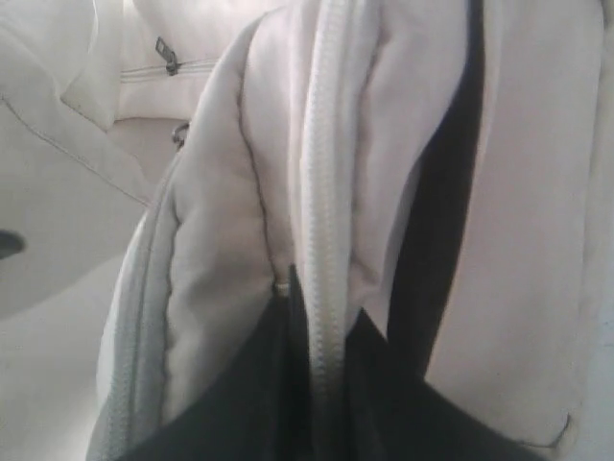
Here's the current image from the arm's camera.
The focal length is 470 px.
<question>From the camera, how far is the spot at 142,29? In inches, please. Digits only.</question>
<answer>14.3</answer>
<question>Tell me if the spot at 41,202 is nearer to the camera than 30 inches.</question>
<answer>Yes</answer>
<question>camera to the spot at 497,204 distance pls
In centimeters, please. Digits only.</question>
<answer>23.5</answer>
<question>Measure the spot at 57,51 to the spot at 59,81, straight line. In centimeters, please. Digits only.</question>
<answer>3.1</answer>
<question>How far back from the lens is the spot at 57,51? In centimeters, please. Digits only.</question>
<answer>35.1</answer>
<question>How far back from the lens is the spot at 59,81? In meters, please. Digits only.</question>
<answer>0.337</answer>
